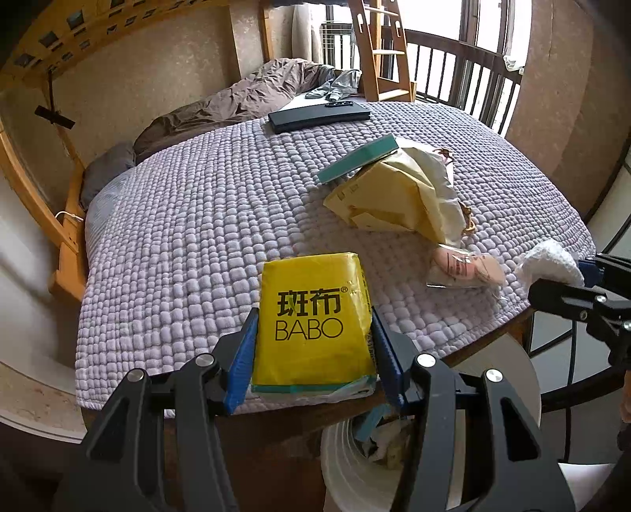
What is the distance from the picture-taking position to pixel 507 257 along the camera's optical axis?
17.0cm

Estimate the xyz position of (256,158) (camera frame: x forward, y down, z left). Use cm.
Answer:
(28.4, -12.3, 7.1)

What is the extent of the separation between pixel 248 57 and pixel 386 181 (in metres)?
2.54

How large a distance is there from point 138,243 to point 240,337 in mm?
204

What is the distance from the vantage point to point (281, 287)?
10.2cm

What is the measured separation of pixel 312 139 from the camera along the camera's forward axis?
0.984 ft

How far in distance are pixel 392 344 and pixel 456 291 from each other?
0.371 feet

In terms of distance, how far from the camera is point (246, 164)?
10.96 inches

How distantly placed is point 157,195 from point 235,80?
240.6cm

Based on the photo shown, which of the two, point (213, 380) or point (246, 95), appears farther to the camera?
point (246, 95)

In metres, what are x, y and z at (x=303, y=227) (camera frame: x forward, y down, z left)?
(0.207, -0.024, 0.007)

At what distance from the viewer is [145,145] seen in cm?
120.3

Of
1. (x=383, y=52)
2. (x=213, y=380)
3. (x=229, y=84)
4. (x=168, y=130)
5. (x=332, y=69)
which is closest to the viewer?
(x=213, y=380)

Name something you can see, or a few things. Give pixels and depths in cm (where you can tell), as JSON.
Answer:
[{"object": "yellow BABO tissue pack", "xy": [312, 319], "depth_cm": 9.2}, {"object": "pink clear-wrapped packet", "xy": [465, 268]}]

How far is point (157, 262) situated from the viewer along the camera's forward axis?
0.19 metres

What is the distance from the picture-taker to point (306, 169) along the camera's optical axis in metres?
0.26

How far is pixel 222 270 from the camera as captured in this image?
185mm

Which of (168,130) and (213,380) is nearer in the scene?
(213,380)
